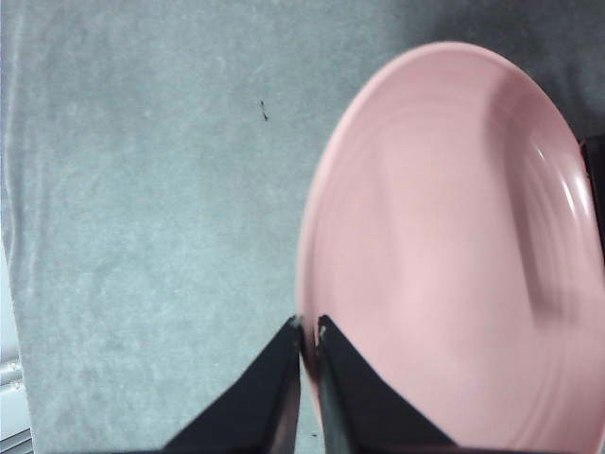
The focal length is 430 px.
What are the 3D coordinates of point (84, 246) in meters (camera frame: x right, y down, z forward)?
(-0.223, 0.018, 0.427)

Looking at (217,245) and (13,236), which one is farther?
(13,236)

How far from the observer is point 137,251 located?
1.303 feet

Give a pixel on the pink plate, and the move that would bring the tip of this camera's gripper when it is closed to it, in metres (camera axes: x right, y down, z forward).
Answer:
(454, 256), offset (0.062, -0.017, 0.064)

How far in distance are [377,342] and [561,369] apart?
0.117 m

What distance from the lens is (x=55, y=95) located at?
43.7cm

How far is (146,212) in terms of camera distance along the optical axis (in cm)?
39.1

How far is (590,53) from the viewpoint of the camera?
24.3cm

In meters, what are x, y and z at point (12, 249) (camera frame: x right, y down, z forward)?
(-0.325, 0.023, 0.473)

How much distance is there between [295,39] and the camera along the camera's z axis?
32.1 cm

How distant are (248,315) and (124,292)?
0.138 metres

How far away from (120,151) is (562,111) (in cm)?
35.6

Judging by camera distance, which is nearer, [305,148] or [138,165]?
[305,148]

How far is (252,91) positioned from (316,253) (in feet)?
0.764

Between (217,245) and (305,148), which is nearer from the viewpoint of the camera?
(305,148)

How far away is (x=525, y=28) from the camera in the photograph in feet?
0.842

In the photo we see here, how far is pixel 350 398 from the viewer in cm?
8.0

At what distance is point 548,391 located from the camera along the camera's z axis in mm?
207
